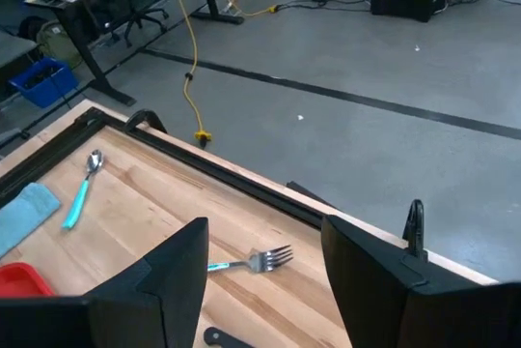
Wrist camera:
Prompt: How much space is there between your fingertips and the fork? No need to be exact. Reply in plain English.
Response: About 339 millimetres.

